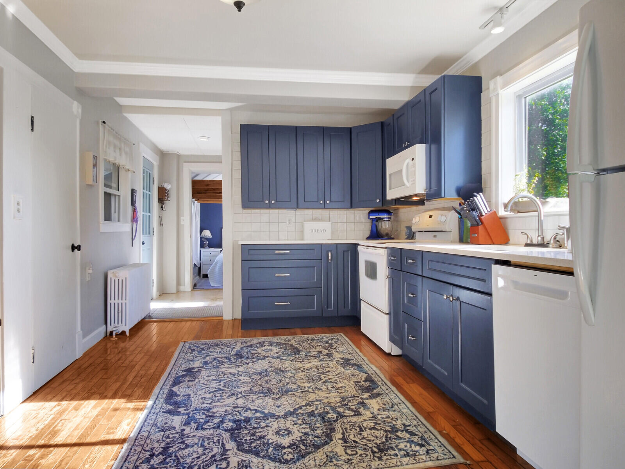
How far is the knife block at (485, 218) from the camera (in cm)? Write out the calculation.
Edge pixels: (473, 192), (500, 244)
True span ≈ 40.5 cm
Span in pixels = √((500 − 473)² + (244 − 192)²) = 59 px
Focal length ≈ 400 px
Distance = focal length × true span ÷ span in pixels = 400 × 40.5 ÷ 59 = 274.6 cm
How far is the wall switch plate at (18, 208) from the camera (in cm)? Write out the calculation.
Edge pixels: (17, 195), (17, 219)
True span ≈ 14.6 cm
Span in pixels = 219 − 195 = 24 px
Distance = focal length × true span ÷ span in pixels = 400 × 14.6 ÷ 24 = 243.3 cm
